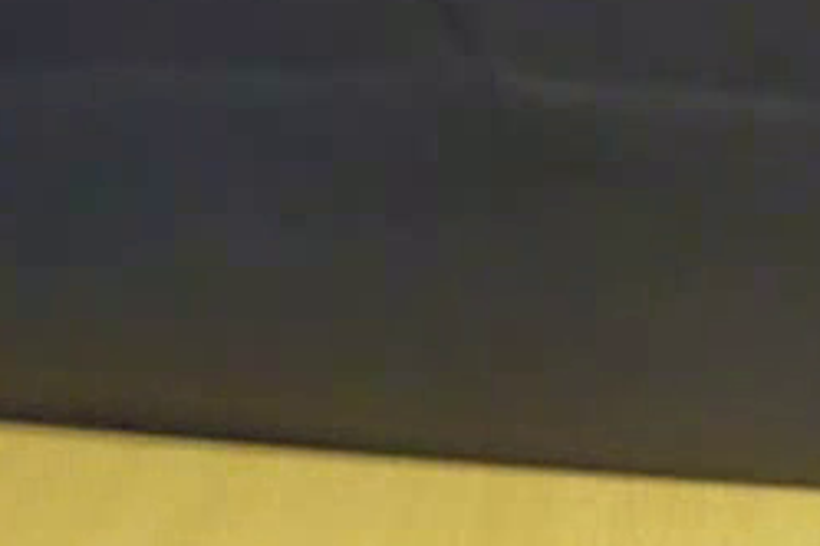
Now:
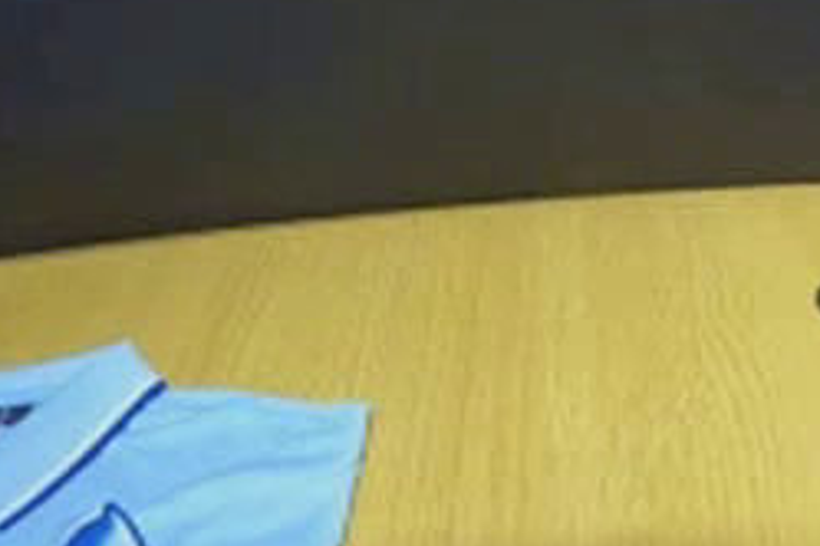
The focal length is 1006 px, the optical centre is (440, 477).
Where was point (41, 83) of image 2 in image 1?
[1, 233]
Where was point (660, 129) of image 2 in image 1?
[741, 419]
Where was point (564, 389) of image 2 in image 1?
out of view
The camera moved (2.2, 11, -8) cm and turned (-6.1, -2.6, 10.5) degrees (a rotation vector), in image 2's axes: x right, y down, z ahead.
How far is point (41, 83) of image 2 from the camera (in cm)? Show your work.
In image 1: (1, 233)
Lens distortion: too large to triangulate
Depth by eye ≈ 43.8 cm
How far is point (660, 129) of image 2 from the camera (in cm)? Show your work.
In image 1: (741, 419)
Lens distortion: too large to triangulate
Depth by eye ≈ 48.5 cm
